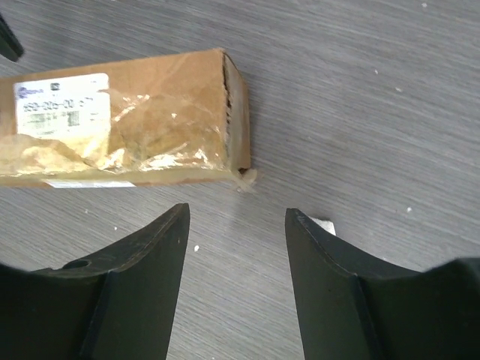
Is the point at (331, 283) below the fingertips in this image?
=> yes
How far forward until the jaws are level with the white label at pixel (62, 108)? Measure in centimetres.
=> 8.2 centimetres
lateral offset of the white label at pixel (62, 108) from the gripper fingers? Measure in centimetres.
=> left 11.9 centimetres
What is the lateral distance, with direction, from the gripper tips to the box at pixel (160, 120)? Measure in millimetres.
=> left 48 millimetres
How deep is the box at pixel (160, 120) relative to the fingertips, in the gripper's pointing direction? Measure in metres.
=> 0.064 metres
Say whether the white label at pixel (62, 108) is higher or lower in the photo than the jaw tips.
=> higher
